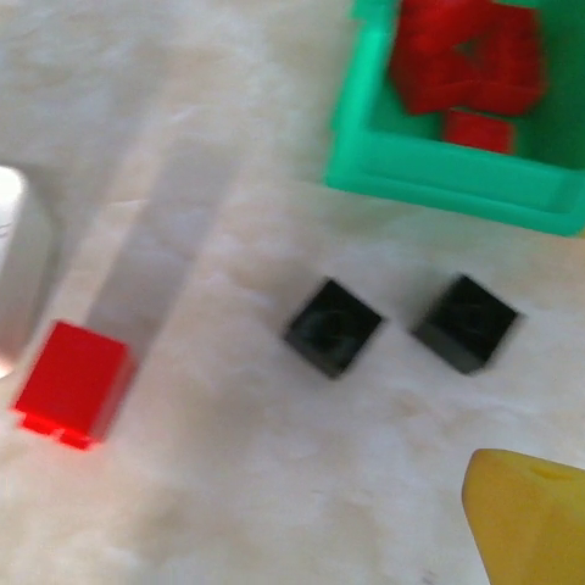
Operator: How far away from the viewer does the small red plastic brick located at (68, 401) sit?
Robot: 17.8 cm
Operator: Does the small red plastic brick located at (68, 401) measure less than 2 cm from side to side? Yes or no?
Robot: no
